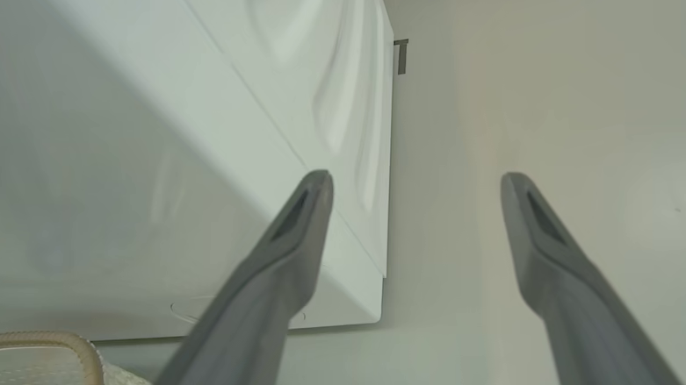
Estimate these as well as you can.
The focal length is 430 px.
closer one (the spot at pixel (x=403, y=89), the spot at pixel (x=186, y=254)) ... the spot at pixel (x=186, y=254)
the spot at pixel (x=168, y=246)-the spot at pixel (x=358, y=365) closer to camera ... the spot at pixel (x=168, y=246)
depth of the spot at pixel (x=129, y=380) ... 15 in
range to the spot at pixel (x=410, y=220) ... 18 in
